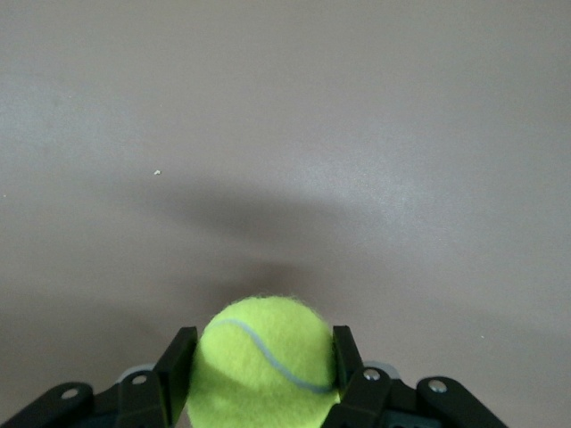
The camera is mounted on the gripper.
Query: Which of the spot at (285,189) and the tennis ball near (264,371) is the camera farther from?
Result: the spot at (285,189)
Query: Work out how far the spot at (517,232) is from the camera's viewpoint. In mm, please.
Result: 291 millimetres
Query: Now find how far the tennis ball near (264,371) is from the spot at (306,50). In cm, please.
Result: 27.0 centimetres
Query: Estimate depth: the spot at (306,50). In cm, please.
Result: 30.1 centimetres
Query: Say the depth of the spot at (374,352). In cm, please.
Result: 30.4 centimetres
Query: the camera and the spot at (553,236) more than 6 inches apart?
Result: yes
